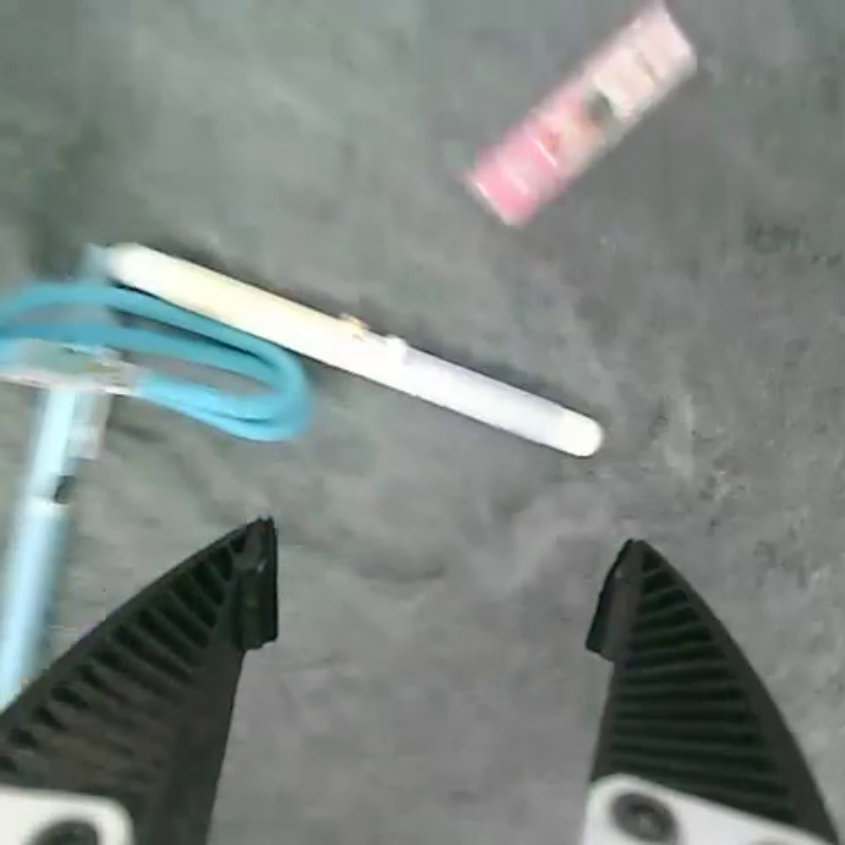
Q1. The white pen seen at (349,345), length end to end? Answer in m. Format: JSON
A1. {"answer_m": 0.154}

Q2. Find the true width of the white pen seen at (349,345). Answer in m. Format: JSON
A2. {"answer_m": 0.015}

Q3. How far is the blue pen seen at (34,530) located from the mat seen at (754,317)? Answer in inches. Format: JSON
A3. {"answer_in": 8.5}

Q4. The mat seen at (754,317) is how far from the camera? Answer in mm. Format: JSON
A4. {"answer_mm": 226}

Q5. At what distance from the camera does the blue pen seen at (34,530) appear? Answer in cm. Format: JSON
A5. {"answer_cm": 23.1}

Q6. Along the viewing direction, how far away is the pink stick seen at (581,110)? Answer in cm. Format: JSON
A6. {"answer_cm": 20.6}

